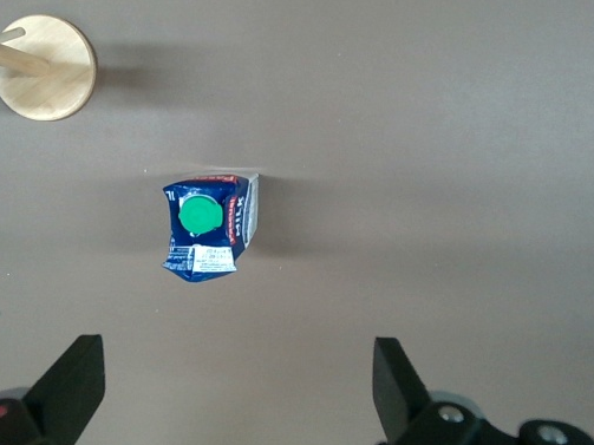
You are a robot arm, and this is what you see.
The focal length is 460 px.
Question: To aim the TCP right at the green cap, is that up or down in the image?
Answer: Up.

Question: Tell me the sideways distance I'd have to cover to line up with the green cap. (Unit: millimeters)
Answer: Left: 38 millimetres.

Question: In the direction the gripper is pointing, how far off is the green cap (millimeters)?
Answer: Approximately 172 millimetres.

